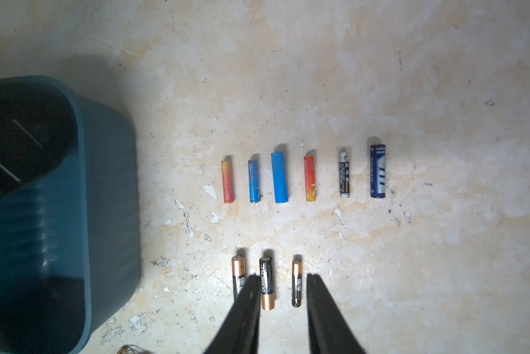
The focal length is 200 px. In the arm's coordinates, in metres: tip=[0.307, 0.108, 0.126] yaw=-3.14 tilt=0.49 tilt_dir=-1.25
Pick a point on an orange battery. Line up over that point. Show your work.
Orange battery: pixel (309, 159)
Where the gripper would land: (293, 225)
Error right in the picture ~ 0.016 m
Error up in the picture ~ 0.065 m
Picture right, in the arm's axes = (cos(yaw), sin(yaw)) = (cos(-3.14), sin(-3.14)) = (-1.000, -0.002)
Picture up, in the arm's axes = (-sin(yaw), cos(yaw)) = (0.002, -1.000)
Move = error right * picture right + error up * picture up = 0.016 * (-1.000, -0.002) + 0.065 * (0.002, -1.000) = (-0.016, -0.065) m
Target = tip + move = (0.307, 0.108) + (-0.016, -0.065) = (0.291, 0.043) m
Distance to move = sqrt((-0.016)**2 + (-0.065)**2) = 0.067 m
Lined up before moving (within 0.02 m)? 0.067 >= 0.02, so no
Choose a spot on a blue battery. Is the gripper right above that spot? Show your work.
Blue battery: pixel (277, 156)
Where the gripper would land: (293, 225)
Error right in the picture ~ -0.015 m
Error up in the picture ~ 0.067 m
Picture right, in the arm's axes = (cos(yaw), sin(yaw)) = (cos(-3.14), sin(-3.14)) = (-1.000, -0.002)
Picture up, in the arm's axes = (-sin(yaw), cos(yaw)) = (0.002, -1.000)
Move = error right * picture right + error up * picture up = -0.015 * (-1.000, -0.002) + 0.067 * (0.002, -1.000) = (0.015, -0.067) m
Target = tip + move = (0.307, 0.108) + (0.015, -0.067) = (0.322, 0.041) m
Distance to move = sqrt(0.015**2 + (-0.067)**2) = 0.069 m
Lined up (within 0.02 m)? 0.069 >= 0.02, so no
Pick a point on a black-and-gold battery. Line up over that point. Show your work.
Black-and-gold battery: pixel (266, 261)
Where the gripper would land: (293, 225)
Error right in the picture ~ -0.027 m
Error up in the picture ~ -0.034 m
Picture right, in the arm's axes = (cos(yaw), sin(yaw)) = (cos(-3.14), sin(-3.14)) = (-1.000, -0.002)
Picture up, in the arm's axes = (-sin(yaw), cos(yaw)) = (0.002, -1.000)
Move = error right * picture right + error up * picture up = -0.027 * (-1.000, -0.002) + (-0.034) * (0.002, -1.000) = (0.027, 0.034) m
Target = tip + move = (0.307, 0.108) + (0.027, 0.034) = (0.334, 0.142) m
Distance to move = sqrt(0.027**2 + 0.034**2) = 0.043 m
Lined up before moving (within 0.02 m)? 0.043 >= 0.02, so no
